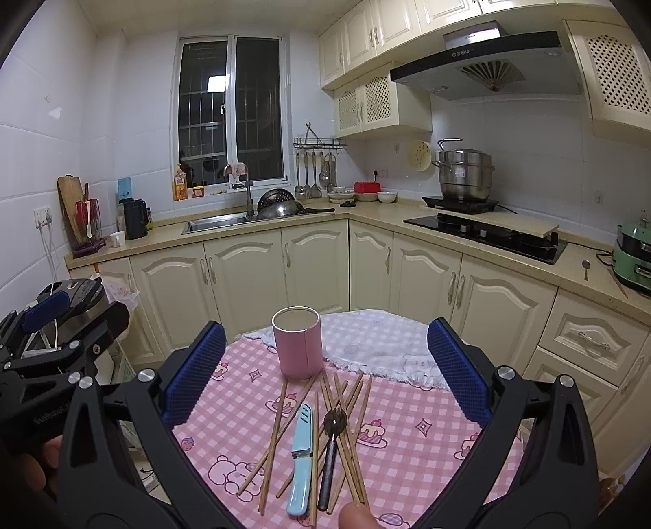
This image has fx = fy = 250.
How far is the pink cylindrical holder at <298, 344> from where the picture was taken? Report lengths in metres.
0.378 metres.
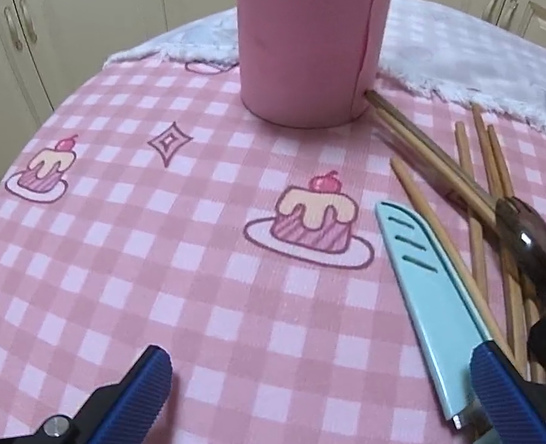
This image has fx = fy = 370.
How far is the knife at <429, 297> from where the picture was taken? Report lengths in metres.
0.131 metres.
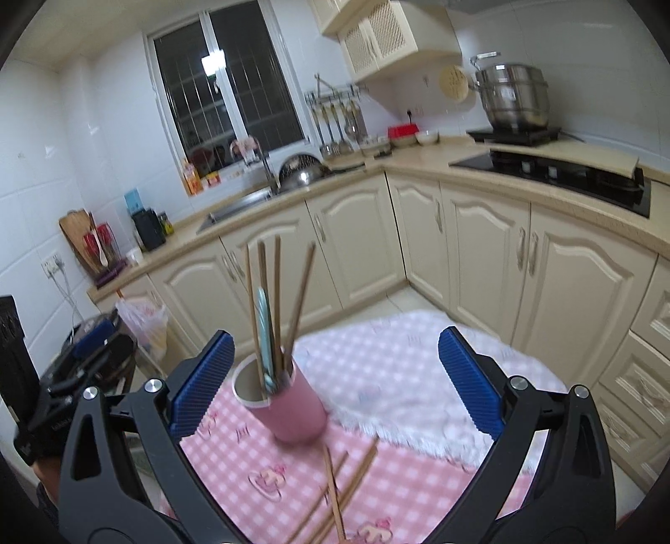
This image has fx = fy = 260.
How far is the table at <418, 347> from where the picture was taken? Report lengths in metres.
0.354 metres.
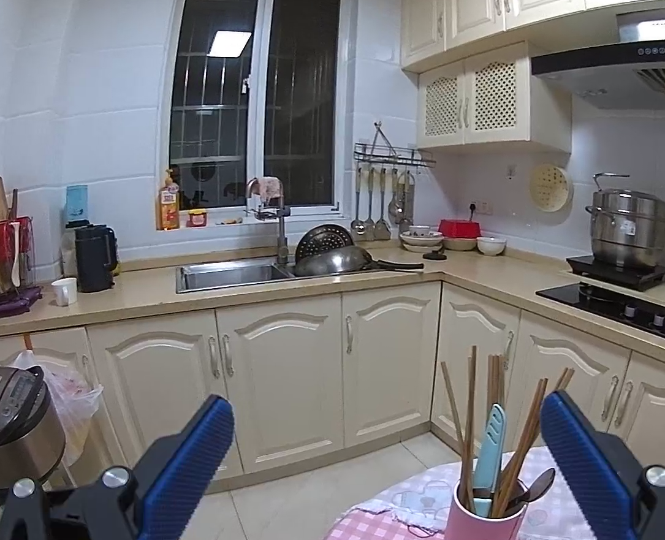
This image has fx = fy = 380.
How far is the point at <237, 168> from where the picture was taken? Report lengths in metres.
1.693 metres.
